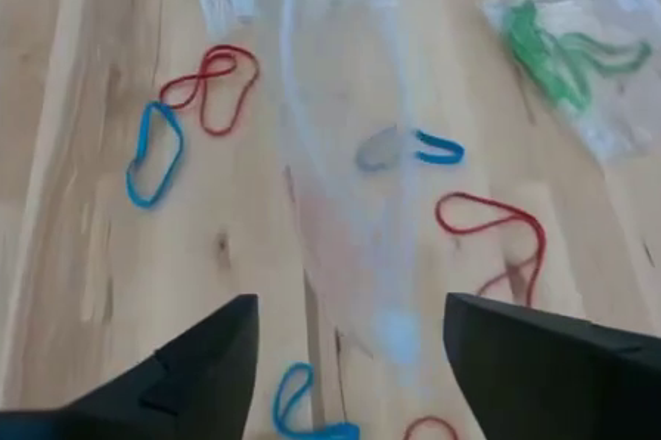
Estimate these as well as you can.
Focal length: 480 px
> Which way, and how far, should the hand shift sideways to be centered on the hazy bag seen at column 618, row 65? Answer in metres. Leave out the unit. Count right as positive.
+0.239
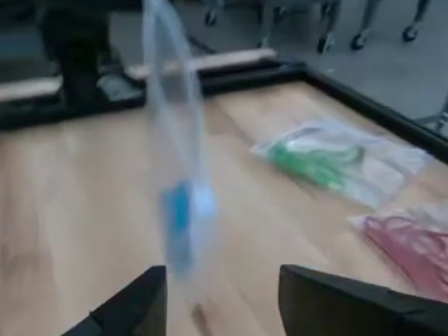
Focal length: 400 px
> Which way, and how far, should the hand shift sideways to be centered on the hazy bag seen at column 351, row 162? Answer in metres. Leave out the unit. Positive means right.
+0.185
